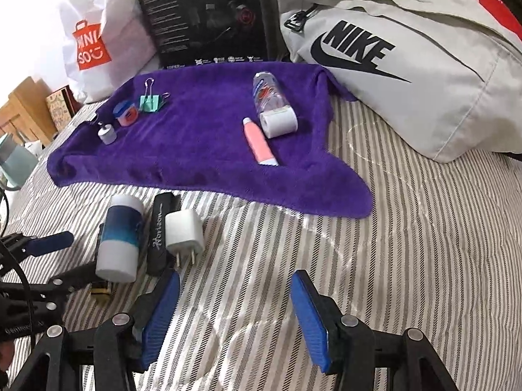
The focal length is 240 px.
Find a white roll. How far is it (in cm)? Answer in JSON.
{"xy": [280, 121], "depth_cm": 21.9}
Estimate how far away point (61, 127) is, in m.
0.688
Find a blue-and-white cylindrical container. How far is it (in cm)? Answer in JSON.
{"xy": [118, 249], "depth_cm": 17.0}
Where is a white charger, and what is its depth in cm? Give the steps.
Pixel: (184, 239)
Edge pixels: (165, 240), (203, 236)
Apparent size = √((203 - 165)² + (240 - 236)²) = 38 px
True size ≈ 3.0 cm
Distance from the camera = focal length · true size / apparent size = 240 · 3.0 / 38 = 18.9 cm
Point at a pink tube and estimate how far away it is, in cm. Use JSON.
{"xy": [254, 137], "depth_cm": 22.9}
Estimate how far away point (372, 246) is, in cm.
16.4
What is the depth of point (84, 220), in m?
0.239
